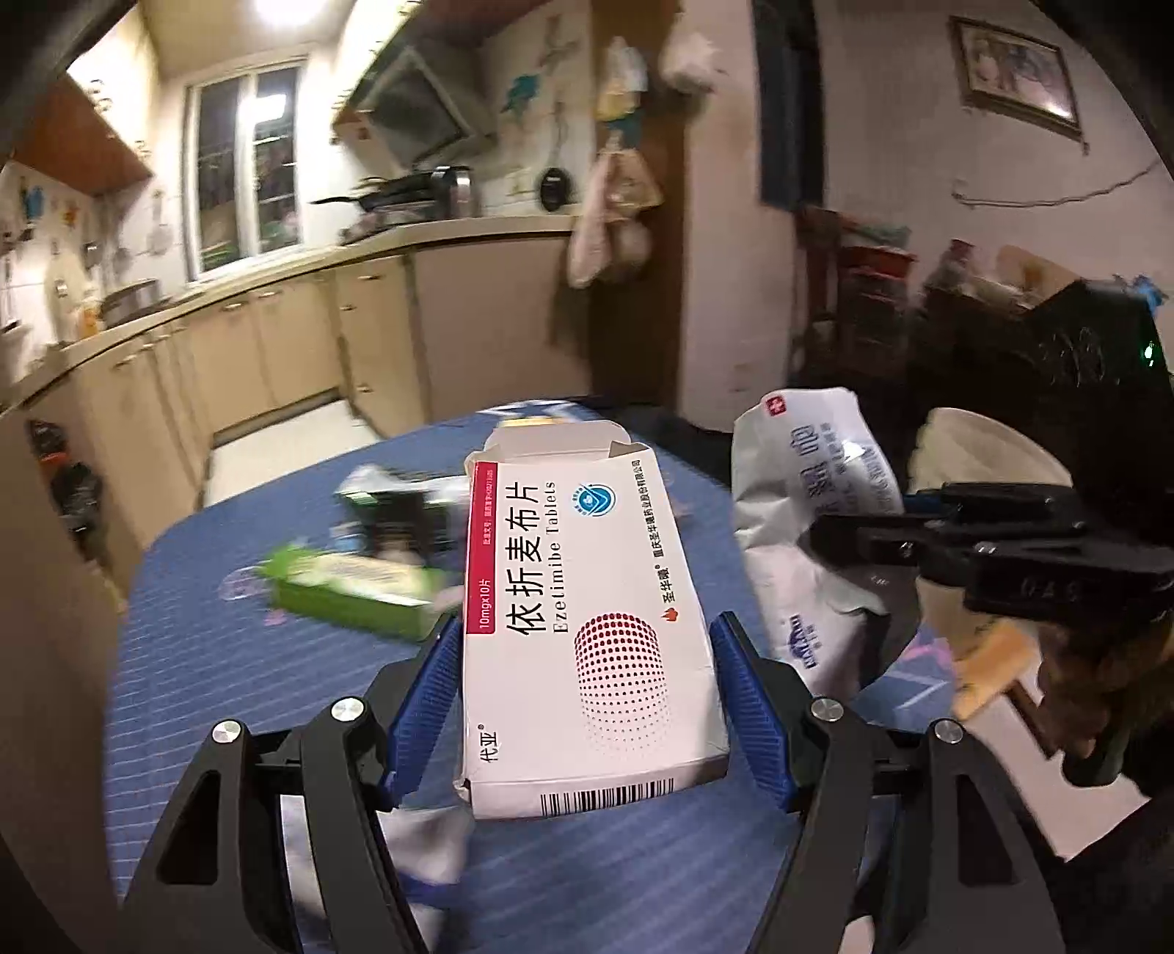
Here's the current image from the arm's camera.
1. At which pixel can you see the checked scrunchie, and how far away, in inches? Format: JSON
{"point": null, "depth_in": null}
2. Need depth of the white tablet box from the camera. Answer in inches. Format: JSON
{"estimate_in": 4.4}
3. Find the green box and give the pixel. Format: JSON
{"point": [353, 595]}
